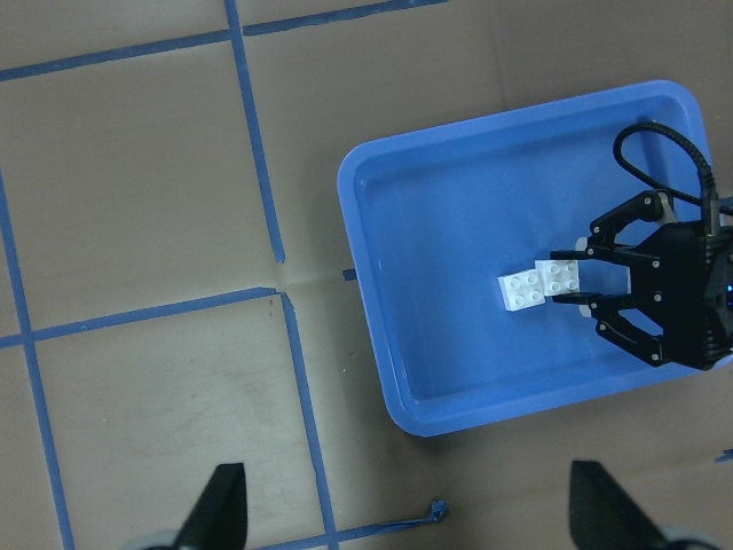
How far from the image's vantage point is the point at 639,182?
0.504 meters

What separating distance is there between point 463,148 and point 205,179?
9.47 inches

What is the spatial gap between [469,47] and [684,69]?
0.687 ft

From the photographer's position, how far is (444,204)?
49.9cm

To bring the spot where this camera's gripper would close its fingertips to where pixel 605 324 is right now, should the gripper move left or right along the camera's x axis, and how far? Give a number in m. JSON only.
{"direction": "right", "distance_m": 0.177}

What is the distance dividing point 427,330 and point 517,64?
0.870ft

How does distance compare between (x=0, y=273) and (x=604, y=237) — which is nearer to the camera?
(x=604, y=237)

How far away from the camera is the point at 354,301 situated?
0.497 meters

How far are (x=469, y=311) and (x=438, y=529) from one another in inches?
8.22

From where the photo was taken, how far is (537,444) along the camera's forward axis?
1.650ft

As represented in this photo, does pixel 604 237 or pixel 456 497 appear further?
pixel 456 497

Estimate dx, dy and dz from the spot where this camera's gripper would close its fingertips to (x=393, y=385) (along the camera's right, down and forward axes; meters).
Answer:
(0.008, 0.040, 0.308)

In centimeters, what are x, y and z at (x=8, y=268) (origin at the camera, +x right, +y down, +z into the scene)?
(-33.4, -0.5, 48.5)

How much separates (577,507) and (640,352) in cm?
30.2

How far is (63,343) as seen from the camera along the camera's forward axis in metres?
0.488

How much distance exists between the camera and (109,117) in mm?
488

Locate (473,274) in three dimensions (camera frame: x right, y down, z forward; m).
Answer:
(0.096, 0.000, 0.500)

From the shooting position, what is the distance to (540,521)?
50.3 cm

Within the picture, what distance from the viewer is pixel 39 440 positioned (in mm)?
487

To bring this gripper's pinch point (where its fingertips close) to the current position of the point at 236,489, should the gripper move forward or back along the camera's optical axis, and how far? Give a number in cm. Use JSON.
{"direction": "back", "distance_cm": 2.6}

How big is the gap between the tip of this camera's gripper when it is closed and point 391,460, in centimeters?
35.7

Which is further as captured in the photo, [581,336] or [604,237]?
[581,336]

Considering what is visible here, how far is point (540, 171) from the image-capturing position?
50.1cm

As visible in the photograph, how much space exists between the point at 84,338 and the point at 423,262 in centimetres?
32.2

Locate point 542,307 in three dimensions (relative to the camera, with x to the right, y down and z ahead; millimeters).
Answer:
(162, 32, 502)
